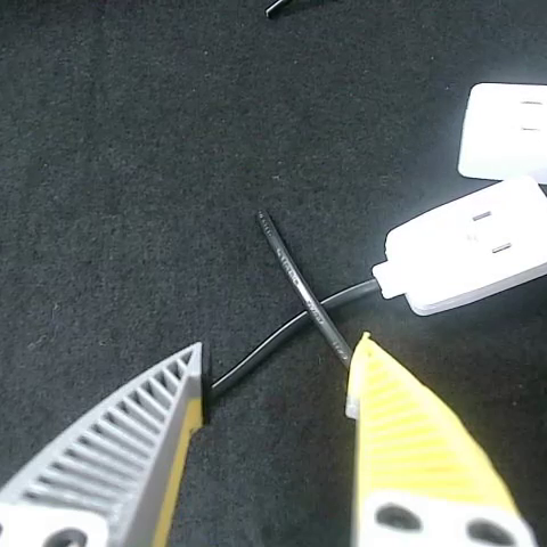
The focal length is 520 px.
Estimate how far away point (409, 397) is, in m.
0.12
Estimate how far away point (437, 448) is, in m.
0.10
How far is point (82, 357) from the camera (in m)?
0.19
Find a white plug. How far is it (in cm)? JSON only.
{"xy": [498, 238], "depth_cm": 15.8}
